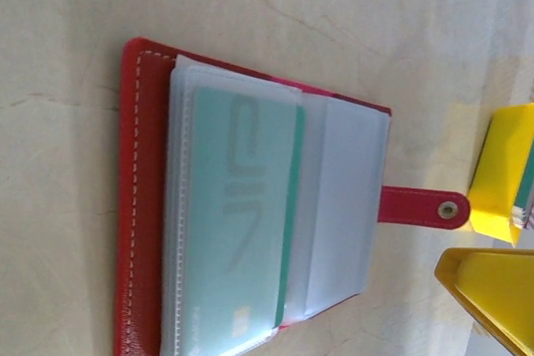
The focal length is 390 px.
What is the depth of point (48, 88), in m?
0.09
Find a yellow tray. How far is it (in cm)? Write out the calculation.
Pixel: (515, 123)
Endpoints: (489, 235), (520, 104)
Span in pixels = √((520 − 489)² + (235 − 104)²) = 135 px
Physical span ≈ 13.1 cm
Depth = focal length × physical span ÷ span in pixels = 390 × 13.1 ÷ 135 = 37.8 cm
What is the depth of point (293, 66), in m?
0.15
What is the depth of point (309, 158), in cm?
15.1
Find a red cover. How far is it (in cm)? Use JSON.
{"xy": [147, 60], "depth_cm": 9.8}
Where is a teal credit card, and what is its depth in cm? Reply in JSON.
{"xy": [245, 140], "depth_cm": 12.0}
